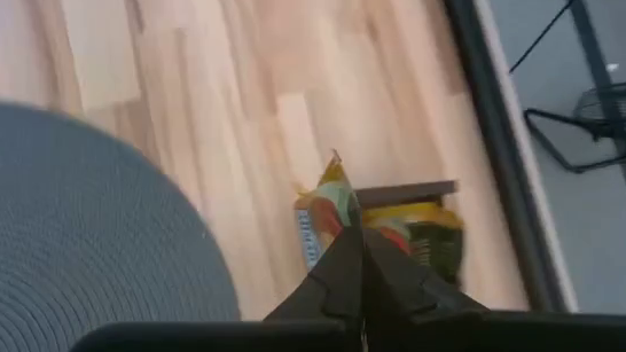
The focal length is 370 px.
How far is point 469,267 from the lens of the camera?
28.4 centimetres

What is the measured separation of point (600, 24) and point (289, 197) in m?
1.539

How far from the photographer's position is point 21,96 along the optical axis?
0.267 metres

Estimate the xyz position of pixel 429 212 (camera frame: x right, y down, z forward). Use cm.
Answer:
(7.1, 2.2, 22.5)

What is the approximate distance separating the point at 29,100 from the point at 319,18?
0.222m

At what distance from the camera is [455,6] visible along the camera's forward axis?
0.987 feet

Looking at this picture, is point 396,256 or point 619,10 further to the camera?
point 619,10

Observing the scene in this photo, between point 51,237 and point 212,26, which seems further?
point 212,26

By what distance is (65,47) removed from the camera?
27.5cm

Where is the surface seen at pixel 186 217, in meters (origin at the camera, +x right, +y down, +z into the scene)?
(-0.090, 0.029, 0.266)

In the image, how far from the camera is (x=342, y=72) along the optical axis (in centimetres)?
29.6

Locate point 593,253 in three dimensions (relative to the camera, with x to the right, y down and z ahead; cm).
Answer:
(92.5, 25.7, 118.4)

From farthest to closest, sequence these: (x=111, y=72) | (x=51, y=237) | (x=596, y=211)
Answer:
1. (x=596, y=211)
2. (x=111, y=72)
3. (x=51, y=237)

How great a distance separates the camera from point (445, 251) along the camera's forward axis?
0.220 m

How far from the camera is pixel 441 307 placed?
0.061 meters

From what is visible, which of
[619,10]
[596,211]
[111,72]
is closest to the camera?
[111,72]

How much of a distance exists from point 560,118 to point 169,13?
1.117 meters

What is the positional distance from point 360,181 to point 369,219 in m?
0.058

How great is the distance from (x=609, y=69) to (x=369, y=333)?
160.3 centimetres

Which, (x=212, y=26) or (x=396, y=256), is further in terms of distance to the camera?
(x=212, y=26)

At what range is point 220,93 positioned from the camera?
0.283 metres

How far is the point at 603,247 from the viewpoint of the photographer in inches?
46.93
